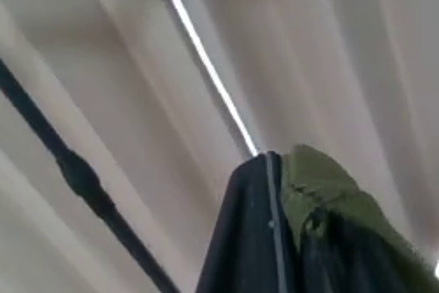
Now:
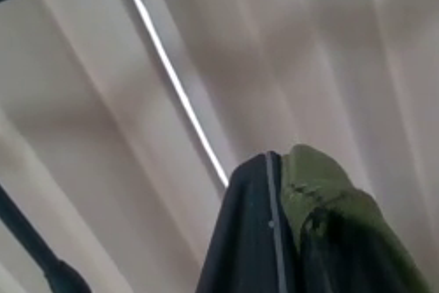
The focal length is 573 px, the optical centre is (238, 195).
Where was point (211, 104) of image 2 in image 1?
[207, 13]
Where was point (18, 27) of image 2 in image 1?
out of view
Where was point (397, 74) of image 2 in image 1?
out of view
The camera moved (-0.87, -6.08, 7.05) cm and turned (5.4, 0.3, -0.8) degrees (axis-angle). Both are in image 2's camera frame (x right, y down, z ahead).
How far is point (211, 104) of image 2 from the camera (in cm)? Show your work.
Match in image 1: (207, 13)
Lens distortion: small
Corrected for the turn = (207, 13) rotated by (-5.4, -0.3, 0.8) degrees = (207, 70)
Disparity in y = 70 − 104 = -34 px
Pixels from centre = 70 − 195 = -125 px
Depth = (focal length × move down − pixels from centre × move ahead) / disparity = (573 × (-6.08) − (-125) × 7.05) / (-34) = (-3483.84 − (-881.25)) / (-34) = -2602.59 / (-34) = 76.5 cm
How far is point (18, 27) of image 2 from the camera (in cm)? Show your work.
Match in image 1: out of view, so can't triangulate
Depth by eye ≈ 72.1 cm
